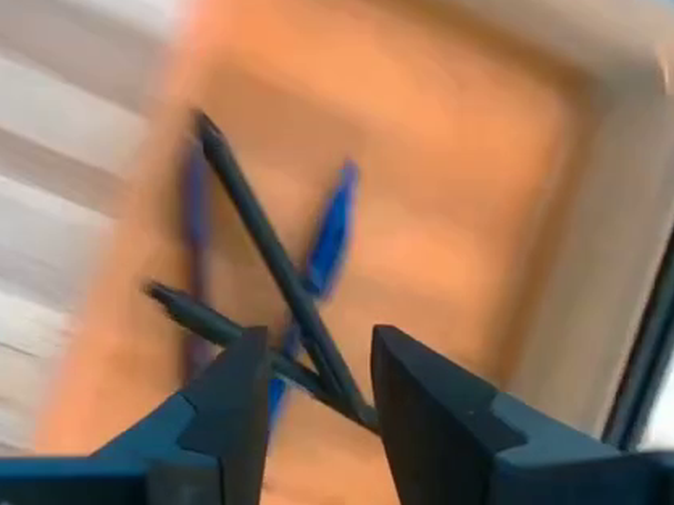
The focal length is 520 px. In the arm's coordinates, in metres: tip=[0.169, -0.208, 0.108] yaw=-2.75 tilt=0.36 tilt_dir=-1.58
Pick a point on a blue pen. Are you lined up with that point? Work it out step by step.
Blue pen: pixel (323, 263)
Spot straight below the gripper: (261, 293)
Error right in the image ~ 0.026 m
Error up in the image ~ 0.013 m
Image right, in the arm's axes = (cos(yaw), sin(yaw)) = (cos(-2.75), sin(-2.75)) = (-0.924, -0.382)
Image up, in the arm's axes = (-sin(yaw), cos(yaw)) = (0.382, -0.924)
Move = error right * image right + error up * image up = 0.026 * (-0.924, -0.382) + 0.013 * (0.382, -0.924) = (-0.019, -0.022) m
New position = tip + move = (0.169, -0.208) + (-0.019, -0.022) = (0.150, -0.230) m
Distance to move = sqrt((-0.019)**2 + (-0.022)**2) = 0.029 m
Lined up (within 0.02 m)? 0.029 >= 0.02, so no
